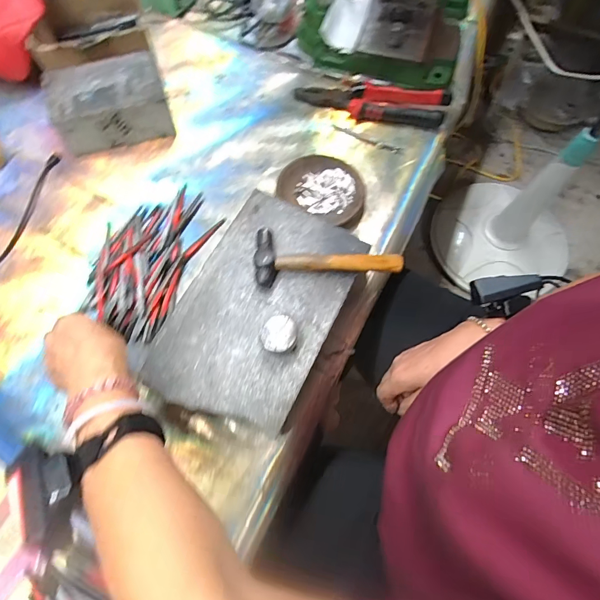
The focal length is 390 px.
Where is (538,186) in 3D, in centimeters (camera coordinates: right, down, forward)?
(62.6, -29.7, 103.0)

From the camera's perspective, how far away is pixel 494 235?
42.78 inches

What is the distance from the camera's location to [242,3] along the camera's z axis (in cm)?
66.5

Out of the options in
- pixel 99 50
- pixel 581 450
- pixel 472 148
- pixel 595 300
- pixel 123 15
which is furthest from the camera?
pixel 472 148

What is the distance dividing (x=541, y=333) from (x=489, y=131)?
1.26 metres

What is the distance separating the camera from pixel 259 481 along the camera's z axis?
15.59 inches

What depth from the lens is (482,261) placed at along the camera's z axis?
1.07m

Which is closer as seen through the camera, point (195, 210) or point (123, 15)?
point (195, 210)

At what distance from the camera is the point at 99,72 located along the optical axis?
52.0cm

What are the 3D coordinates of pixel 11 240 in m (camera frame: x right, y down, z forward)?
(-0.366, -0.076, 0.498)

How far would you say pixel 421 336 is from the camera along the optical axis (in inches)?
24.32

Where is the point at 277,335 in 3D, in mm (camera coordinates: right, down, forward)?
(-21, 34, 370)

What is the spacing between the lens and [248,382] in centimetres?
37.5

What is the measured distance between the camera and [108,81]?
52.4cm

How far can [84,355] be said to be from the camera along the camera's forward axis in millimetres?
333

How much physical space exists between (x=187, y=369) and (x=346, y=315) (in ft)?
0.65

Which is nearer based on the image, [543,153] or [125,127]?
[125,127]

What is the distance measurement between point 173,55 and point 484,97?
3.289 feet

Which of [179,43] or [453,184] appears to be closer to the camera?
[179,43]

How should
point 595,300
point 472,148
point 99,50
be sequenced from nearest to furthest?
point 595,300
point 99,50
point 472,148

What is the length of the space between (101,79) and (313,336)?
1.458ft

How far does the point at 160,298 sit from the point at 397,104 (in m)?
0.43

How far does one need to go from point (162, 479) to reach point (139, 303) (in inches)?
9.34
